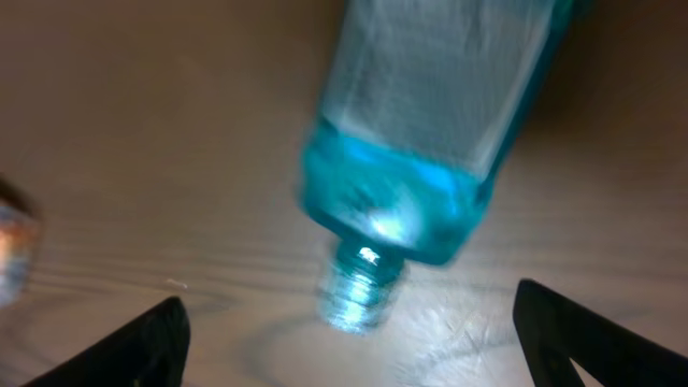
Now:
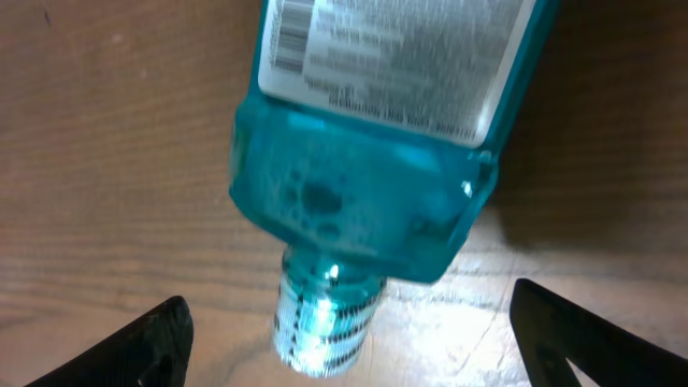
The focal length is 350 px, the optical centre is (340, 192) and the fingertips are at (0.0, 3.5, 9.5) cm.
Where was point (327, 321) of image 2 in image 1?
[362, 292]
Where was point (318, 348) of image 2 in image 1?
[355, 312]
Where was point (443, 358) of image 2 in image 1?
[442, 328]
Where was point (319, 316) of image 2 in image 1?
[356, 288]
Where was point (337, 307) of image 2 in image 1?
[370, 283]
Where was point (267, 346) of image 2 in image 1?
[302, 319]
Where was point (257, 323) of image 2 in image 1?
[292, 301]
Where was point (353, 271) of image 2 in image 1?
[385, 256]
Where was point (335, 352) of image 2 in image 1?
[367, 315]
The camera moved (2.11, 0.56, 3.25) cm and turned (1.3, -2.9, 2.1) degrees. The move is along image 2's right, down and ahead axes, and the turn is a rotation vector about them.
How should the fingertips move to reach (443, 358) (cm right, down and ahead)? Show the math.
Match in image 1: (442, 328)
Lens distortion: small
Without the rotation = (442, 328) rotated by (-1.3, 2.9, -2.1) degrees = (468, 335)
Disparity in x = 468 − 443 = 25 px
Pixels from centre = 468 − 340 = 128 px
Depth = (focal length × move right − pixels from centre × move ahead) ÷ disparity = (350 × 2.11 − 128 × 3.25) ÷ 25 = (738.5 − 416) ÷ 25 = 322.5 ÷ 25 = 12.9 cm
Right of the camera = (x − centre x) × depth ÷ focal length = (443 − 340) × 12.9 ÷ 350 = 3.8 cm
Down from the camera = (y − centre y) × depth ÷ focal length = (358 − 192) × 12.9 ÷ 350 = 6.1 cm
Offset = (right, down, depth) − fingertips = (3.8, 6.1, 12.9) − (0.0, 3.5, 9.5) = (3.8, 2.6, 3.4) cm
Between the fingers? no
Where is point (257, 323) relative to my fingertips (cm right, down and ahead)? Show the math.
Match in image 1: (292, 301)
Lens distortion: small
Without the rotation = (292, 301) rotated by (-1.3, 2.9, -2.1) degrees = (314, 311)
Disparity in x = 314 − 257 = 57 px
Pixels from centre = 314 − 340 = -26 px
Depth = (focal length × move right − pixels from centre × move ahead) ÷ disparity = (350 × 2.11 − (-26) × 3.25) ÷ 57 = (738.5 − (-84.5)) ÷ 57 = 823 ÷ 57 = 14.4 cm
Right of the camera = (x − centre x) × depth ÷ focal length = (257 − 340) × 14.4 ÷ 350 = -3.4 cm
Down from the camera = (y − centre y) × depth ÷ focal length = (323 − 192) × 14.4 ÷ 350 = 5.4 cm
Offset = (right, down, depth) − fingertips = (-3.4, 5.4, 14.4) − (0.0, 3.5, 9.5) = (-3.4, 1.9, 4.9) cm
Between the fingers? no
